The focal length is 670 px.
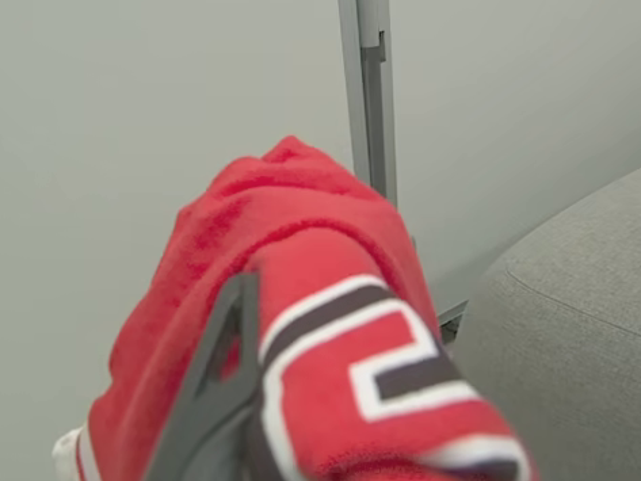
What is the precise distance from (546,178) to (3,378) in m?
0.82

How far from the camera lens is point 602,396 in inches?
19.68

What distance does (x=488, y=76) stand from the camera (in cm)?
88.0

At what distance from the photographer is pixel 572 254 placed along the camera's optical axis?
0.58m

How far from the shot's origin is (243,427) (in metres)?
0.08

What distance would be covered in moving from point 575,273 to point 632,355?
89 millimetres

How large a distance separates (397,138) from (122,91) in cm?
36.2

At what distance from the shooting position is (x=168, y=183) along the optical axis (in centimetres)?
61.5

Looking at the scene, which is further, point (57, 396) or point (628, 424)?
point (57, 396)

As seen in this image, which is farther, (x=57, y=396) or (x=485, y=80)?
(x=485, y=80)

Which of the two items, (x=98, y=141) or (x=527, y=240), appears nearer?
(x=98, y=141)

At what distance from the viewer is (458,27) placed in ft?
2.68

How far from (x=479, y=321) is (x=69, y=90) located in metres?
0.41

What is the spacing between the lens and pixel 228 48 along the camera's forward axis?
24.33 inches

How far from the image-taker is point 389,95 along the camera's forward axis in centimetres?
77.9

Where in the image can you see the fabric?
(362, 375)

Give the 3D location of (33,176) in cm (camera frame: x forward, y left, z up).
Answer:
(53.0, 23.4, 5.2)

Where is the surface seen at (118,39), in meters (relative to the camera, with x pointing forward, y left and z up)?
(0.546, 0.168, 0.167)
